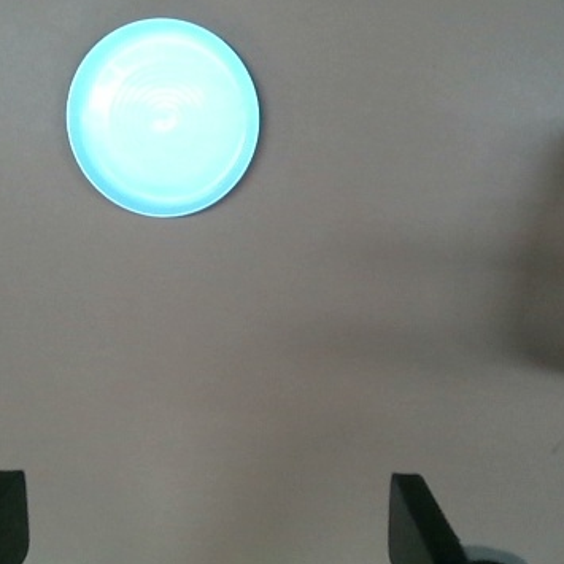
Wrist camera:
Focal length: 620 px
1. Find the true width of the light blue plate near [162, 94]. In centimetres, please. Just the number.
18
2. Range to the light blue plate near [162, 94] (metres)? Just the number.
0.59
